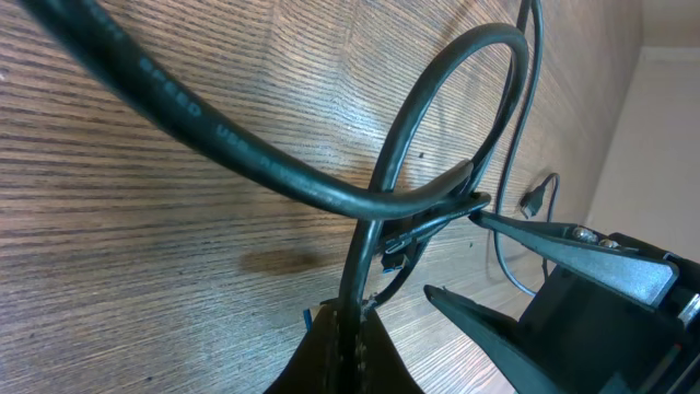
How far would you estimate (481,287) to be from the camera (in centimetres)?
37.3

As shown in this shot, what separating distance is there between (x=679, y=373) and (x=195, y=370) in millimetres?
200

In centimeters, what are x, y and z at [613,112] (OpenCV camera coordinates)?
(53.5, -17.5, 71.6)

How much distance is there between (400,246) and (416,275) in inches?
3.22

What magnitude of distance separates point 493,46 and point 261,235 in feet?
0.690

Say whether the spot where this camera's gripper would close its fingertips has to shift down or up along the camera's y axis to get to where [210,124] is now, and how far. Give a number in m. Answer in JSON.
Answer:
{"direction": "up", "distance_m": 0.044}

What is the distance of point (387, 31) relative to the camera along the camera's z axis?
0.536ft

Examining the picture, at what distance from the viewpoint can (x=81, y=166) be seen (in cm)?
9.2

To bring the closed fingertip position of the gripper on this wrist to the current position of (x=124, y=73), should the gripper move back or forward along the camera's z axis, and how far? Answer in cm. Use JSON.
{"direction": "back", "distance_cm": 5.2}

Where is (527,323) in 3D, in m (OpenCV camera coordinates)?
(0.101, 0.072, 0.201)

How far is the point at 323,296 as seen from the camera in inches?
7.08

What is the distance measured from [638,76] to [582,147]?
0.397m

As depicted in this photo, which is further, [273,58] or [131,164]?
[273,58]

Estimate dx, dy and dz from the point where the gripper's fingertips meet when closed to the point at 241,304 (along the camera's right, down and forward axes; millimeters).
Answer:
(-43, 9, 47)

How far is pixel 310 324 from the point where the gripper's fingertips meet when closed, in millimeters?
88

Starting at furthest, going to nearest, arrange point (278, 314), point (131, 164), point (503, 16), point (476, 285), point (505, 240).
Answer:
point (505, 240), point (476, 285), point (503, 16), point (278, 314), point (131, 164)

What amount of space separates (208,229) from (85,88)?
0.055m

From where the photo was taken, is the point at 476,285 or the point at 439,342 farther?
the point at 476,285

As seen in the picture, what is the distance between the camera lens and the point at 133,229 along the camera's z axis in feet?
0.344

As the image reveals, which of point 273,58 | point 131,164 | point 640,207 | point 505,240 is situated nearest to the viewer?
point 131,164

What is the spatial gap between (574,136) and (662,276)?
1.425 feet

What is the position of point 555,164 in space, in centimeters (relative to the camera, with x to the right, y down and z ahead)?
(27.2, -4.5, 47.0)

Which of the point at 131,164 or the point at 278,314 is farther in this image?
the point at 278,314

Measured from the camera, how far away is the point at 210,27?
106 millimetres

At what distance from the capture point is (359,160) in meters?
0.173

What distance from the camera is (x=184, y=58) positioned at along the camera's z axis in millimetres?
103

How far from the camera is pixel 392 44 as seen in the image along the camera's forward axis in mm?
168
